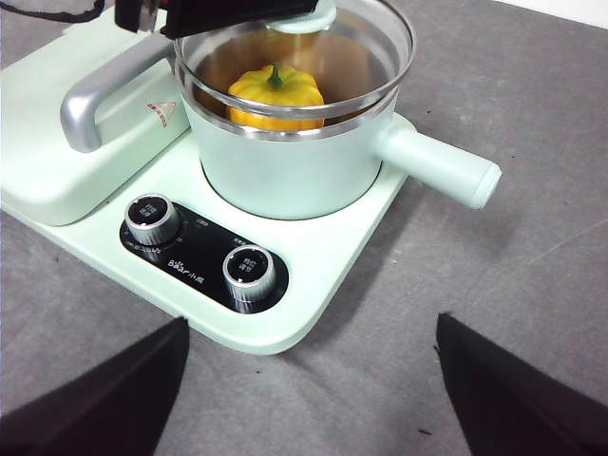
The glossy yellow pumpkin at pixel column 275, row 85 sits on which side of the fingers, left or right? Easy: left.
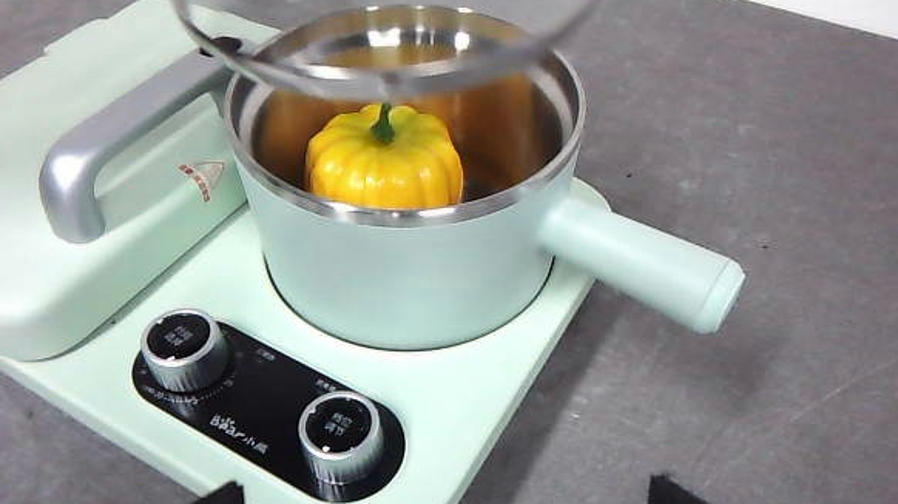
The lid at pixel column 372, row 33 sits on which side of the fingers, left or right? Easy: left.
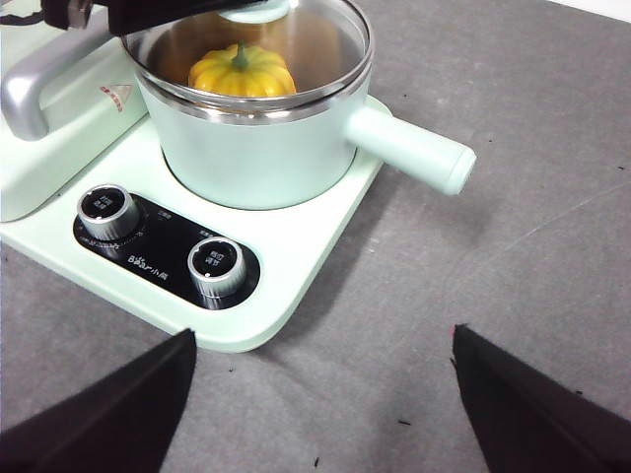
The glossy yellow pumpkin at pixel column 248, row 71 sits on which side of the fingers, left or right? Easy: left.
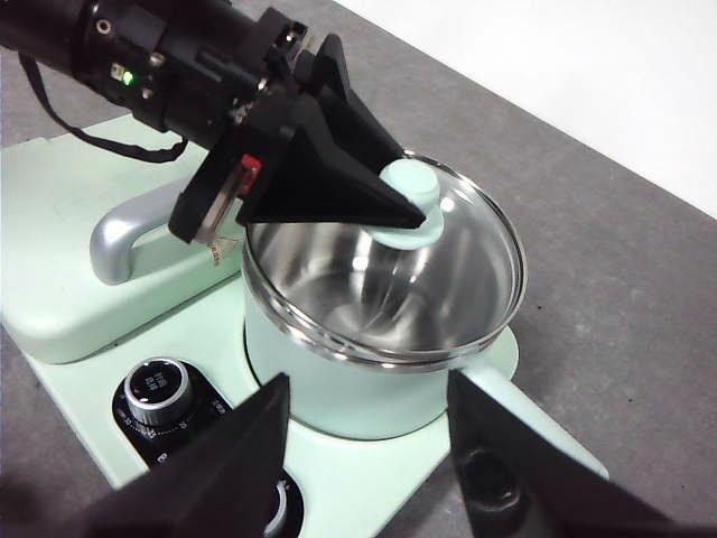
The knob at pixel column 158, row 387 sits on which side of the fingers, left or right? Easy: left.
